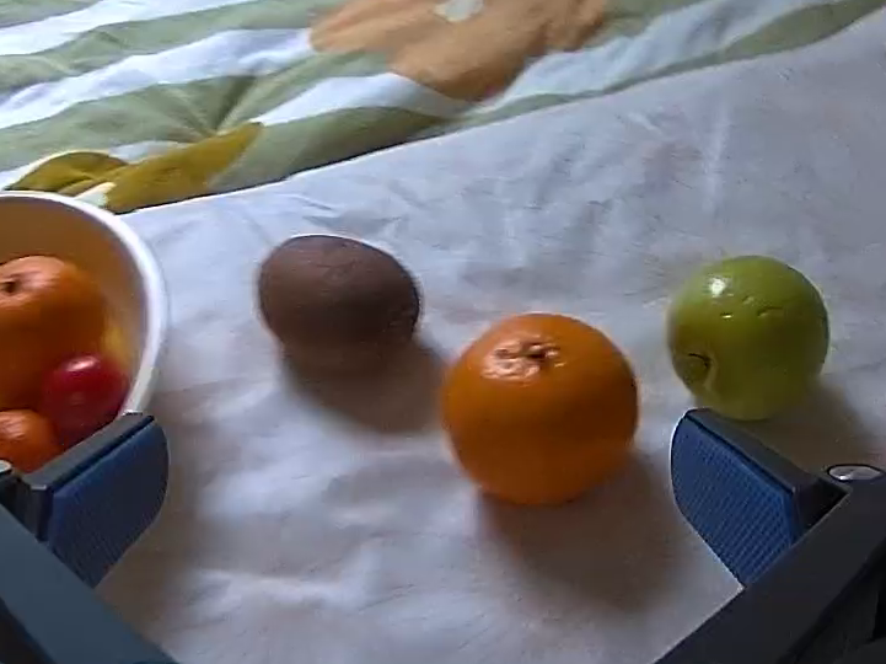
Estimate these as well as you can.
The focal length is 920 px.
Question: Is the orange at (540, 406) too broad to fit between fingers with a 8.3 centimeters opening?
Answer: nope

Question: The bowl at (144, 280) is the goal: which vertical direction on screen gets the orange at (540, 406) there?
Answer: up

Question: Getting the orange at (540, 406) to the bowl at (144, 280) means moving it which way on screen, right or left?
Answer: left

